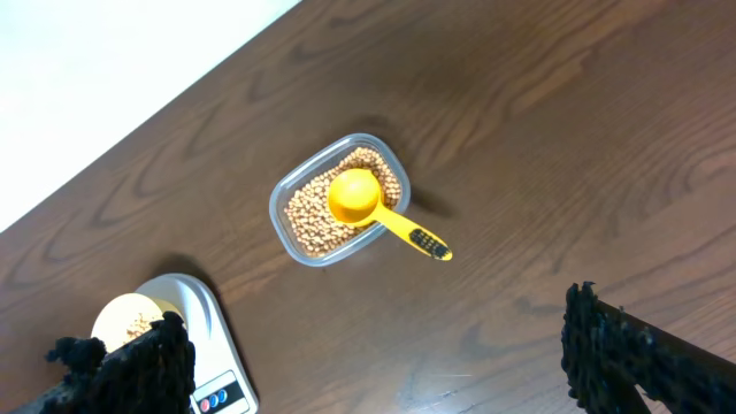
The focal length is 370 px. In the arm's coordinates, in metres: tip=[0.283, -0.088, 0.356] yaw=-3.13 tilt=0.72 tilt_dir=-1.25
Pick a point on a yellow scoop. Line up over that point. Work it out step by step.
Yellow scoop: at (359, 208)
Spot straight below the gripper: (446, 311)
Gap right in the image: about -0.090 m
Gap up in the image: about 0.115 m
Image right, in the arm's axes = (cos(yaw), sin(yaw)) = (cos(-3.13), sin(-3.13)) = (-1.000, -0.012)
Image up, in the arm's axes = (-sin(yaw), cos(yaw)) = (0.012, -1.000)
Move = gap right * image right + gap up * image up = -0.090 * (-1.000, -0.012) + 0.115 * (0.012, -1.000) = (0.091, -0.114) m
Goal = tip + move = (0.283, -0.088) + (0.091, -0.114) = (0.374, -0.202) m
Length of the move = sqrt(0.091^2 + (-0.114)^2) = 0.146 m
Lined up to begin with (within 0.02 m)? 0.146 >= 0.02, so no
